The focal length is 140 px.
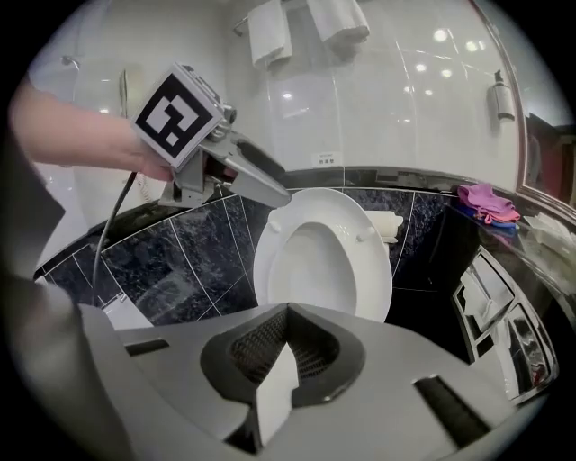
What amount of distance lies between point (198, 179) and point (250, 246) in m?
0.621

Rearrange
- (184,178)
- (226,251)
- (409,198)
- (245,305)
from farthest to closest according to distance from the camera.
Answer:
(245,305), (226,251), (409,198), (184,178)

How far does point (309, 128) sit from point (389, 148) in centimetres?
25.5

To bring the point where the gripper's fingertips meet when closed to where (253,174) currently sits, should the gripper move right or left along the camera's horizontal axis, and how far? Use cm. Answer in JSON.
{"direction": "left", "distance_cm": 3.3}

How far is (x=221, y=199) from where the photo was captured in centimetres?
52.6

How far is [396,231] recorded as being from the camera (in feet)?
1.067

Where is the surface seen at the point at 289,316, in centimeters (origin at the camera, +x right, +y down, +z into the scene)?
(0.0, 6.6, 9.9)

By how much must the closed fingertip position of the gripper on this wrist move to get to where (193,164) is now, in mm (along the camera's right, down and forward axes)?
(-88, -122, 3)

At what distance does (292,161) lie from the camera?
45.1 centimetres

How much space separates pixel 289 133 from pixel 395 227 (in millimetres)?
449

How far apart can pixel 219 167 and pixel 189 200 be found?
67 millimetres

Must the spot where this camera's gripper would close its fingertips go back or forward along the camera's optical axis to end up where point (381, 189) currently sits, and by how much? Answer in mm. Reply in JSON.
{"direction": "forward", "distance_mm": 261}

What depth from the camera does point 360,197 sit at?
0.406 m

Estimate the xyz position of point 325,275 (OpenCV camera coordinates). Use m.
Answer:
(0.090, 0.104, 0.323)

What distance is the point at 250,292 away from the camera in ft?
2.455

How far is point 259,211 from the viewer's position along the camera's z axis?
61.3cm

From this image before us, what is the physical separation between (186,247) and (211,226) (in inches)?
5.01

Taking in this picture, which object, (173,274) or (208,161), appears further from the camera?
(173,274)

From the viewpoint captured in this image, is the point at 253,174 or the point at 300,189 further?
the point at 300,189

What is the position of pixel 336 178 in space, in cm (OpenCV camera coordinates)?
(15.3, -17.9, 41.3)

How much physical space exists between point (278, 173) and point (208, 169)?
4.59 inches

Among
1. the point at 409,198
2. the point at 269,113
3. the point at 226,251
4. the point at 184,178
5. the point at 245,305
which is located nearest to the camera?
the point at 184,178

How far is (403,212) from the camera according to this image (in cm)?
36.1

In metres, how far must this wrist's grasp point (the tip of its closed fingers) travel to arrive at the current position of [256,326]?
0.038

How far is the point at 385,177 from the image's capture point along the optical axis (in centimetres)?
34.6

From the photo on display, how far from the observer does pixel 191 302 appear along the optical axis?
421mm
